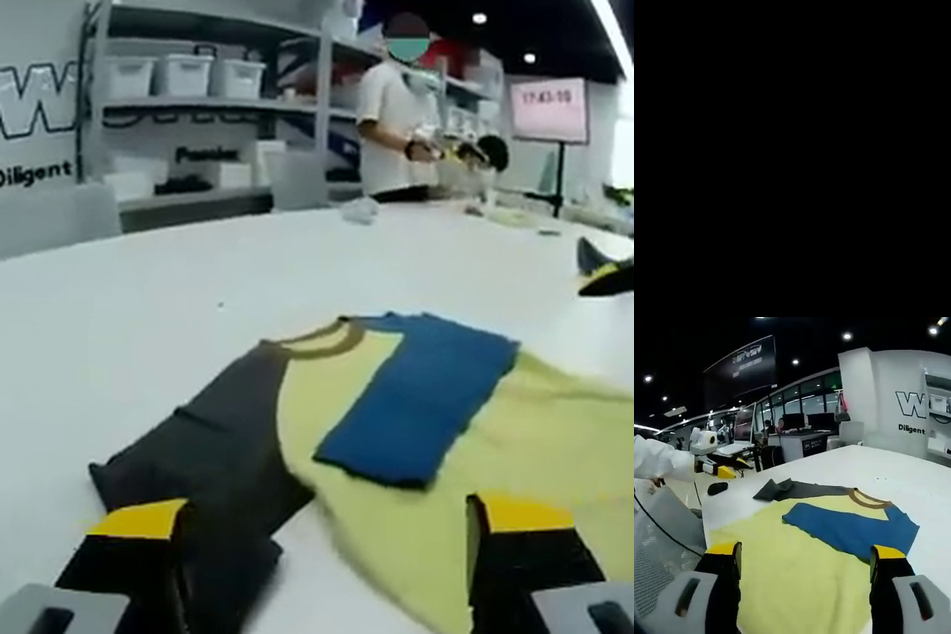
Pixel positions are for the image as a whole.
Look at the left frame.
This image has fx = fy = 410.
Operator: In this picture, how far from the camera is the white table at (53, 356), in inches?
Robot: Somewhere near 16.1 in.
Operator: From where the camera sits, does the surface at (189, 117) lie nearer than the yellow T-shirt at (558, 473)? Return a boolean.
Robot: false
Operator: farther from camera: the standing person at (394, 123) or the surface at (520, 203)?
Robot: I think the surface at (520, 203).
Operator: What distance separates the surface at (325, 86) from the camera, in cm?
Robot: Maybe 244.2 cm.
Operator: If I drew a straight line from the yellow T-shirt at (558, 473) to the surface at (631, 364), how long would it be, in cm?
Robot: About 27.9 cm.
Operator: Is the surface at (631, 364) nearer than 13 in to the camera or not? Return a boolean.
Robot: false
